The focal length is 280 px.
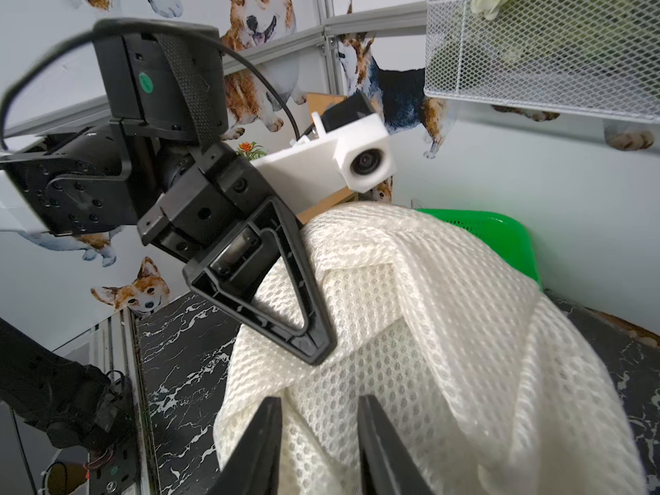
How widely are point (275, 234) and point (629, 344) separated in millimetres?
602

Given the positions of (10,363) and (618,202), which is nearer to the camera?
(10,363)

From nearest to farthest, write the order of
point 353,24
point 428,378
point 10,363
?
point 428,378 < point 10,363 < point 353,24

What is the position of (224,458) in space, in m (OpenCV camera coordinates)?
(-0.044, 0.081, 0.112)

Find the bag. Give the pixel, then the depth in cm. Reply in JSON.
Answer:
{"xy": [429, 342], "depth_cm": 10.4}

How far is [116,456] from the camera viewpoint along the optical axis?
43.2cm

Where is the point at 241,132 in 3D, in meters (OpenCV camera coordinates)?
(-0.226, -0.269, 0.693)

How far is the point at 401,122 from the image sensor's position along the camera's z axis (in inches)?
26.59

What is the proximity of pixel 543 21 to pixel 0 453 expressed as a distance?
1.009m

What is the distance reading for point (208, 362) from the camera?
21.39 inches

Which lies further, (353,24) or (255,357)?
(353,24)

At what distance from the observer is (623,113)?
0.283m

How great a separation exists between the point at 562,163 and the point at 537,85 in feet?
0.615

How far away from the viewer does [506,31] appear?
0.320m

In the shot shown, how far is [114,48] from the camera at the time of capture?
14.9cm

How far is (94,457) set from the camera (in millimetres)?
431

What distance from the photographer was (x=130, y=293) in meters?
0.696

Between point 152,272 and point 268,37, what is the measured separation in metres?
0.614
